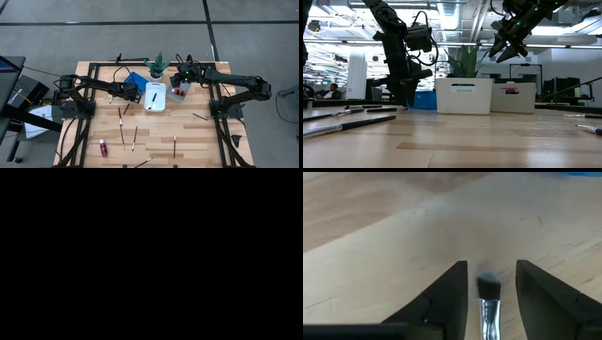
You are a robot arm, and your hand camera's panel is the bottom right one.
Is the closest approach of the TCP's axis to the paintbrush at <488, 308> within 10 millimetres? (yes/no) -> No
